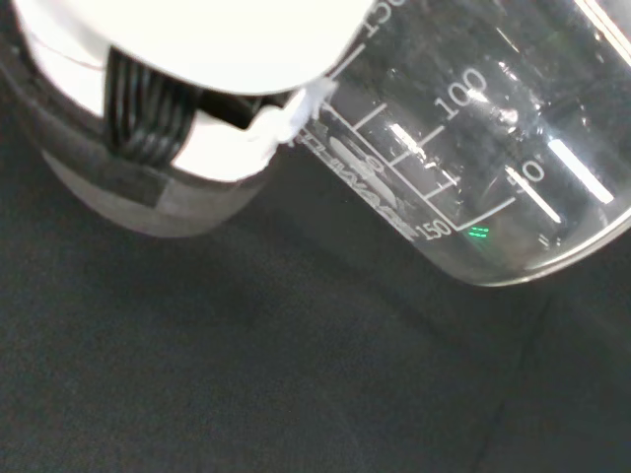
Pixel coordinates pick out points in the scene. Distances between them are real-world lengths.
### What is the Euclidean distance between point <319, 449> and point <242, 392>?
5.2 centimetres

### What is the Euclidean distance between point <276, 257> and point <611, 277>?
22.9 centimetres

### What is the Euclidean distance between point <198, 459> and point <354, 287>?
10.8 centimetres

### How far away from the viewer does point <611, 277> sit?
38.4 centimetres

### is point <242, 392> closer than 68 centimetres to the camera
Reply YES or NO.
YES

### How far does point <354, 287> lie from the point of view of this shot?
30.3 centimetres

